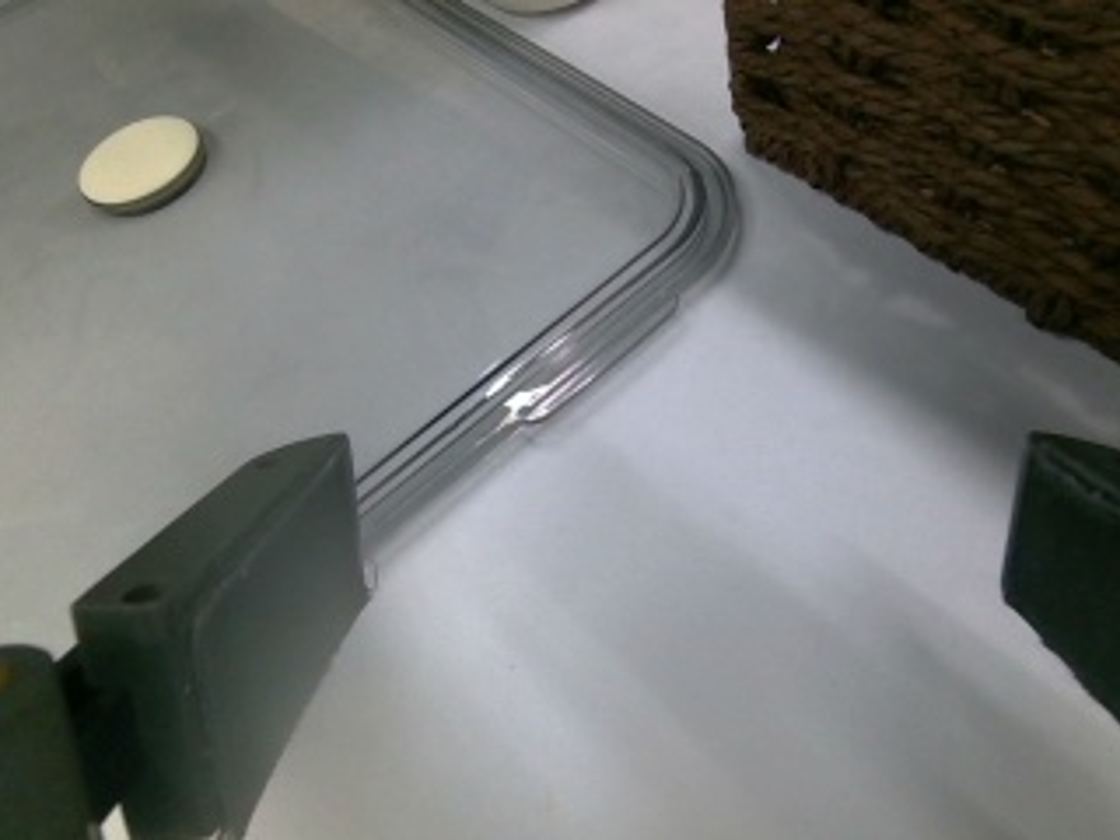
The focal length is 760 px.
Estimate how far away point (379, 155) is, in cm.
20.4
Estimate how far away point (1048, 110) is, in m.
0.120
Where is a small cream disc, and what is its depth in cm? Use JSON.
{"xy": [145, 166], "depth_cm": 21.2}
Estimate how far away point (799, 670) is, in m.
0.122
